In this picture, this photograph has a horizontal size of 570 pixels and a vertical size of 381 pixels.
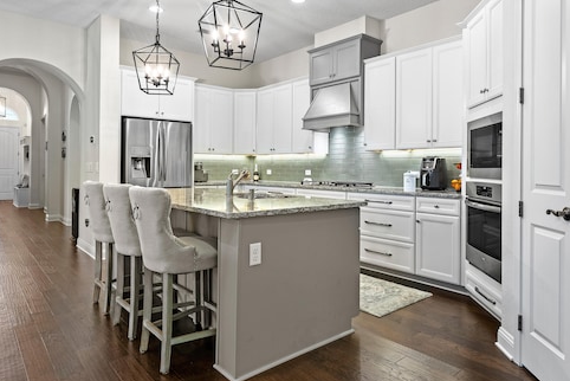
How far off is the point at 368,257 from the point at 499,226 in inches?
72.7

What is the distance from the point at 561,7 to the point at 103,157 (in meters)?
4.94

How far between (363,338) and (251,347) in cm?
87

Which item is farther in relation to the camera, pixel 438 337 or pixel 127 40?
pixel 127 40

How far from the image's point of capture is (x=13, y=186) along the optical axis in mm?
12852

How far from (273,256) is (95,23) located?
4.48m

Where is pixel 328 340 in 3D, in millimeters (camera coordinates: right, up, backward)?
(290, -990, -2703)

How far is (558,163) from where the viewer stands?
6.43ft

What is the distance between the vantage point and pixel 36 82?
9976mm

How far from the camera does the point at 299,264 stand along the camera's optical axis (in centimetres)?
252

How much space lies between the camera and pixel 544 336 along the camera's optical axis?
213 centimetres

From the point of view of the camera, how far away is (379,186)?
5.08 metres

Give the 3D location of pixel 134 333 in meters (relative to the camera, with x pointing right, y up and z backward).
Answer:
(-1.02, -0.96, -2.79)

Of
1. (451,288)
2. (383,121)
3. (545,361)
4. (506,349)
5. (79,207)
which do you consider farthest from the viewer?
(79,207)

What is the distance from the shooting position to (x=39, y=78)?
813cm

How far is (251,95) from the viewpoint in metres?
6.72

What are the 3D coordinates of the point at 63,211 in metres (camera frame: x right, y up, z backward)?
(-4.58, -0.41, -8.44)

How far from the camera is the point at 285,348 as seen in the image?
8.12 feet

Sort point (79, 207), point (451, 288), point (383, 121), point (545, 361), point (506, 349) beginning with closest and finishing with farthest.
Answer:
1. point (545, 361)
2. point (506, 349)
3. point (451, 288)
4. point (383, 121)
5. point (79, 207)

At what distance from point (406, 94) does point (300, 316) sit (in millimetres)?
2915

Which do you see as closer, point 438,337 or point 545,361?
point 545,361

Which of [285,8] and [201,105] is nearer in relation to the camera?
[285,8]

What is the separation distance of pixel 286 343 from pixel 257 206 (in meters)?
0.85
